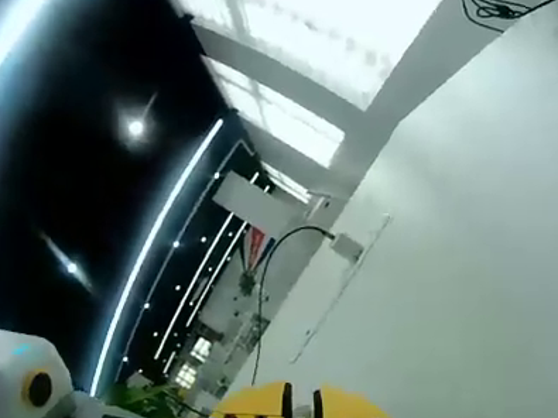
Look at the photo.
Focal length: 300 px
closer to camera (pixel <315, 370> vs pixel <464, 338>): pixel <464, 338>
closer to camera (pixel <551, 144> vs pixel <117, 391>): pixel <551, 144>
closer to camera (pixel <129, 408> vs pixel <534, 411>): pixel <534, 411>
